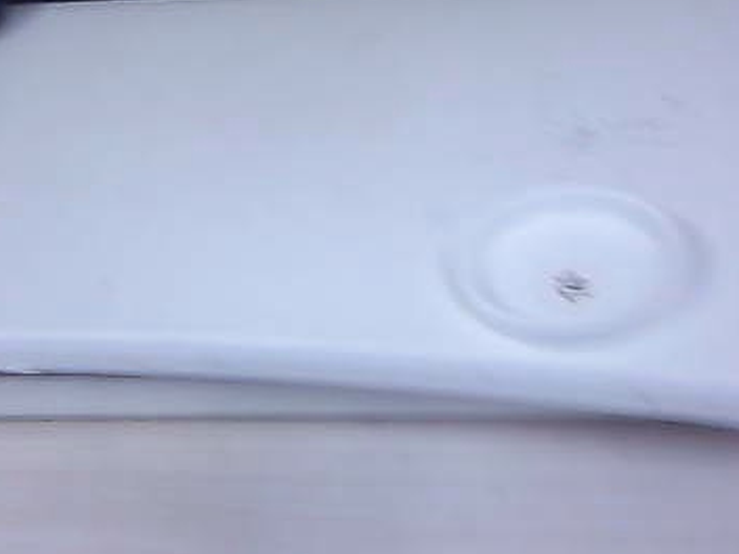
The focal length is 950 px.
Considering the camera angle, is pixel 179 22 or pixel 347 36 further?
pixel 179 22

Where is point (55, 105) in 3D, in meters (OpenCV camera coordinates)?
(-0.138, -0.075, 0.418)

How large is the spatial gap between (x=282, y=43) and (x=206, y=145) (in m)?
0.086

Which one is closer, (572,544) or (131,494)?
(572,544)

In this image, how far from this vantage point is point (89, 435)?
1.122 feet

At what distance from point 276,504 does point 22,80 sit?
0.249 m

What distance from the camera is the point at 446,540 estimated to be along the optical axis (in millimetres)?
293

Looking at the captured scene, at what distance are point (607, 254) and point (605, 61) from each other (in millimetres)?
128

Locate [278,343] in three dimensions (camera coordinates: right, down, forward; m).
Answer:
(-0.027, 0.020, 0.289)

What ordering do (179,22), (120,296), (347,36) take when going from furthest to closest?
(179,22), (347,36), (120,296)

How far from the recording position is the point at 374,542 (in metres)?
0.296

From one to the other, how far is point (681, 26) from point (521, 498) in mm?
219

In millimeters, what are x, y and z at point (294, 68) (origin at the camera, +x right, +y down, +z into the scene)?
(-33, -92, 417)

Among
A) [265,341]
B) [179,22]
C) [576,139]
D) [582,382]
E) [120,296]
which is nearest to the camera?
[582,382]

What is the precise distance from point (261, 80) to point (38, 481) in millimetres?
187

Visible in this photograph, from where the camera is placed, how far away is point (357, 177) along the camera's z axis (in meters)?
0.346

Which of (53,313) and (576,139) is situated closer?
(53,313)

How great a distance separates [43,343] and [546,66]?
22.4 cm

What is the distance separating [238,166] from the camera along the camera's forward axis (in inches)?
14.23

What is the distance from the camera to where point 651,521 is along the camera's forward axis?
0.289m

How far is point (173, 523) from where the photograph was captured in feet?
1.017

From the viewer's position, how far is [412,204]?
1.082ft

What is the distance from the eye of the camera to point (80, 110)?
1.355 ft
